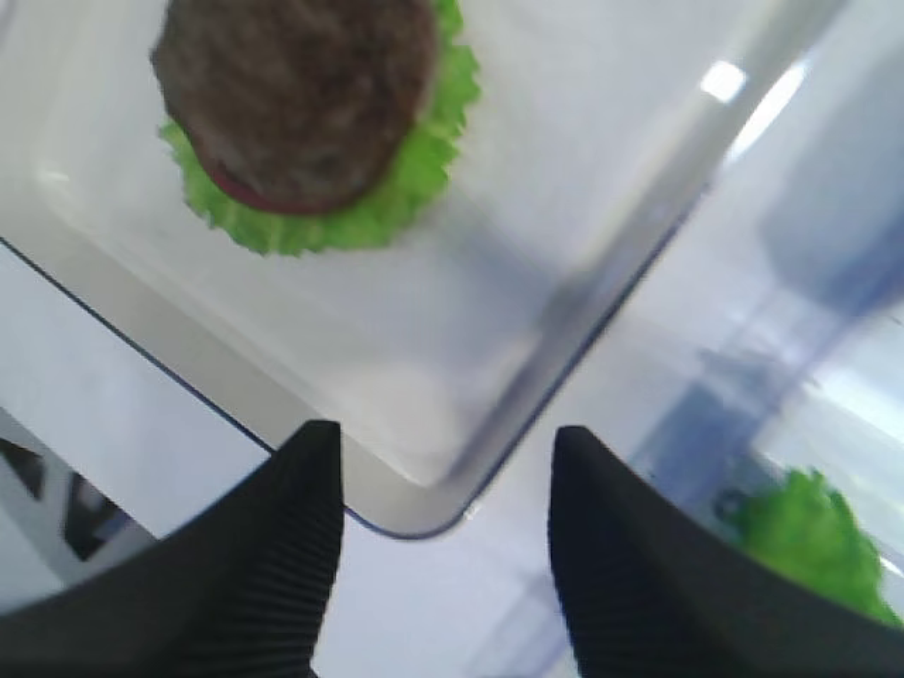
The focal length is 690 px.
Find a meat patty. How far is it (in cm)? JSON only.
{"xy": [293, 95], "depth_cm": 20.4}
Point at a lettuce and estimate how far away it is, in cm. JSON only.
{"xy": [415, 180], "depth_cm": 21.7}
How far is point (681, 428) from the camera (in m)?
0.229
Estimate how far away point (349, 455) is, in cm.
26.5
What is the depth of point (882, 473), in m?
0.213
